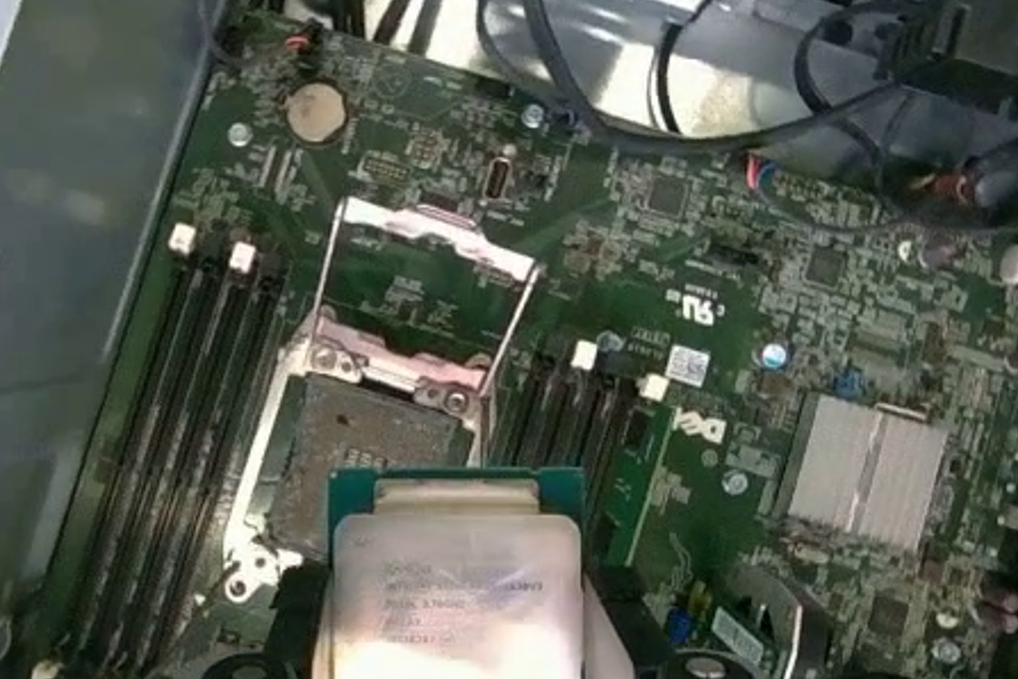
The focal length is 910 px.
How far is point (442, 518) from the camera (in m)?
0.158
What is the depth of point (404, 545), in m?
0.156
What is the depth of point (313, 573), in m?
0.154
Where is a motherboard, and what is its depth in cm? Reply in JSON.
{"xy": [791, 406], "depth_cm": 30.3}
